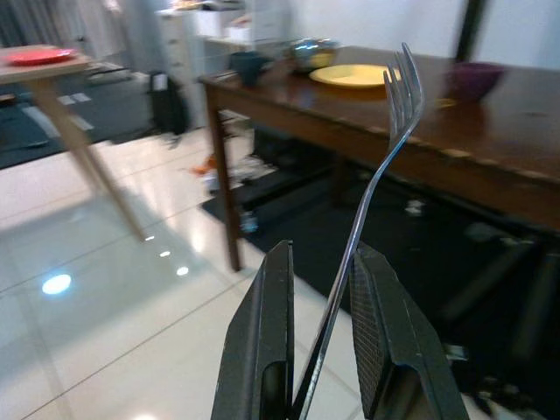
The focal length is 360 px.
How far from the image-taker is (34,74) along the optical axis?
0.944 metres

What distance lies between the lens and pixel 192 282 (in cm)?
117.8

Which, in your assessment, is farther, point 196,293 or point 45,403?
point 196,293

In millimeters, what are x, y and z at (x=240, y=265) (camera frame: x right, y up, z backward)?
(-140, -206, -1214)

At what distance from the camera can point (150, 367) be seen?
91.4cm

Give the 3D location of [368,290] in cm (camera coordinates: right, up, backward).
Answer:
(2.1, -2.0, -8.3)

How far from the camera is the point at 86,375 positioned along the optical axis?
90.0cm

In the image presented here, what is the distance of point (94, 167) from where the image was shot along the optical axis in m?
1.206

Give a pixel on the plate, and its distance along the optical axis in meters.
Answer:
[355,76], 0.854 meters

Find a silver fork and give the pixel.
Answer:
(402,135)

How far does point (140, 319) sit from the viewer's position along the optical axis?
1.047 metres

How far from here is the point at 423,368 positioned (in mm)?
64

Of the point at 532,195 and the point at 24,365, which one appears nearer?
the point at 532,195

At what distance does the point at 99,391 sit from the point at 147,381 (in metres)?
0.115

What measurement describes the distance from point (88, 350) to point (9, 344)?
0.780 ft

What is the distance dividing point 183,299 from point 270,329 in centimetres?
111.6

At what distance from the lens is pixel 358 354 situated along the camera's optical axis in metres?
0.086

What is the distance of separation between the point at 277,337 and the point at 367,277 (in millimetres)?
29

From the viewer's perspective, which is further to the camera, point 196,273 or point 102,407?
point 196,273
